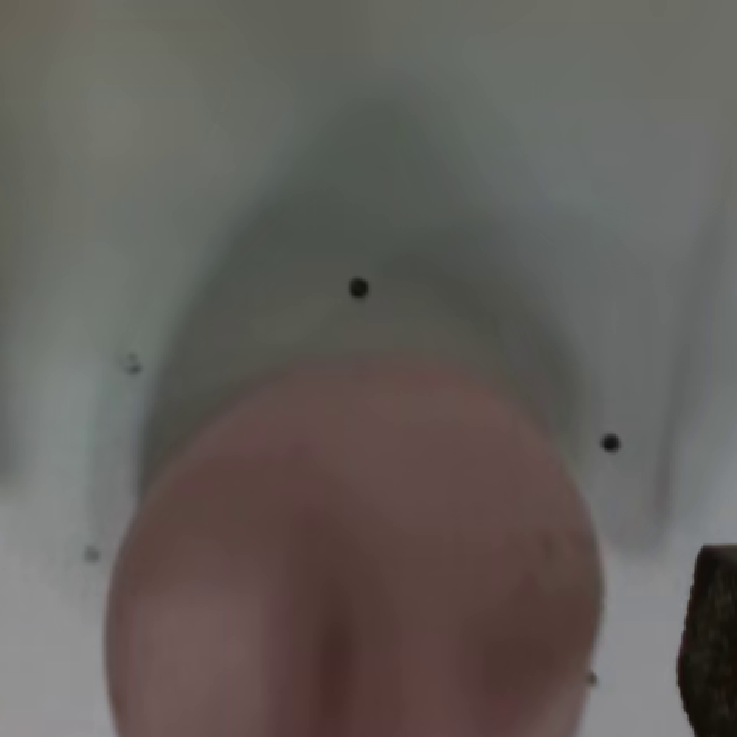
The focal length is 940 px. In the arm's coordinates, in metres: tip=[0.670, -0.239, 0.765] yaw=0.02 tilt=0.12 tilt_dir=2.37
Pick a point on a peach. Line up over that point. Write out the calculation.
Peach: pixel (357, 560)
Spot straight below the gripper: (316, 609)
Offset right in the image ≈ 0.005 m
Offset up in the image ≈ 0.009 m
Image right, in the arm's axes = (cos(yaw), sin(yaw)) = (cos(0.02), sin(0.02)) = (1.000, 0.020)
Image up, in the arm's axes = (-sin(yaw), cos(yaw)) = (-0.020, 1.000)
Move = offset right × image right + offset up × image up = 0.005 × (1.000, 0.020) + 0.009 × (-0.020, 1.000) = (0.005, 0.009) m
Goal = tip + move = (0.670, -0.239) + (0.005, 0.009) = (0.675, -0.230) m
Length of the move = √(0.005² + 0.009²) = 0.010 m
Lined up before the move (within 0.02 m)? 0.010 < 0.02, so yes
